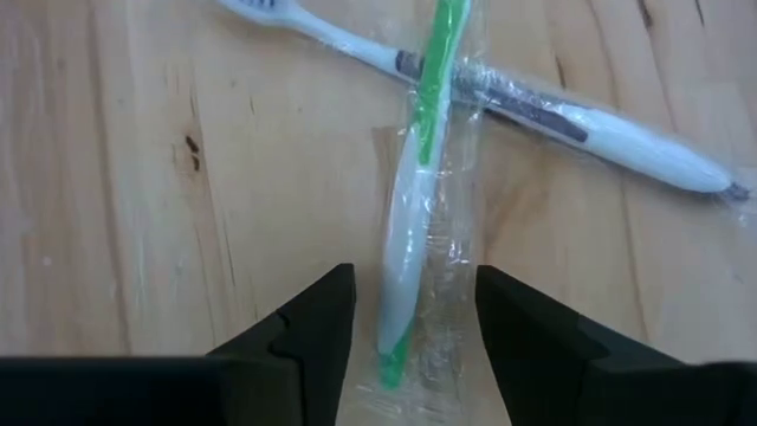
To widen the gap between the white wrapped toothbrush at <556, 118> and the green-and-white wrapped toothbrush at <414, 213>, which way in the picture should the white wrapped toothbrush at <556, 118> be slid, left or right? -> Right.
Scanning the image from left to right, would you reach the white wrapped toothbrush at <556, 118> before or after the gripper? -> After.
